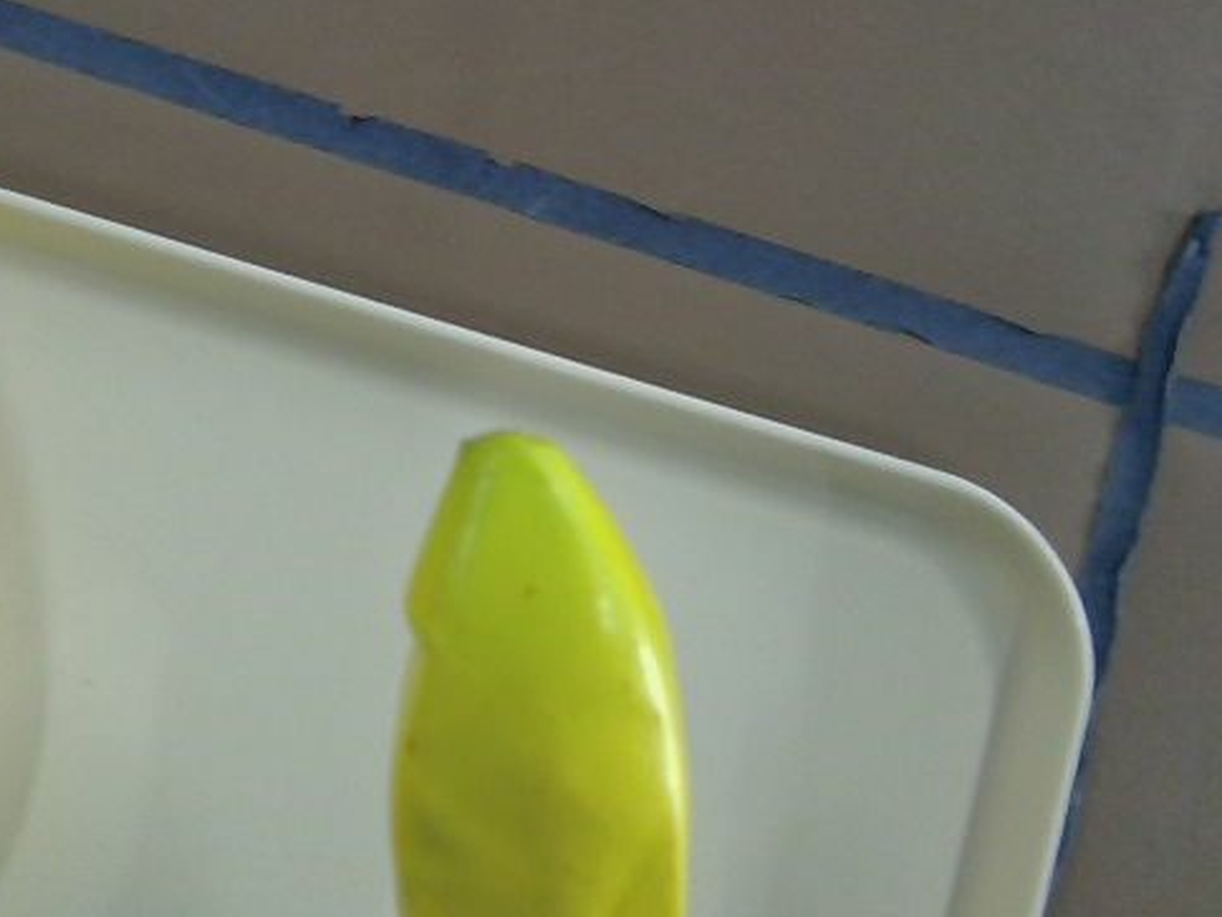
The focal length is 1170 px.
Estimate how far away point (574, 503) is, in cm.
13.8
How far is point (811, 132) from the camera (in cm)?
23.5
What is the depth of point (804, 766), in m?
0.220
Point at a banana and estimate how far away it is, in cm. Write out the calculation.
Position in the image: (541, 789)
Endpoints: (402, 714), (677, 714)
Span in the image = 677 - 402 = 275 px
Physical span ≈ 3.4 cm
Depth = focal length * physical span / span in the image = 1170 * 3.4 / 275 = 14.5 cm
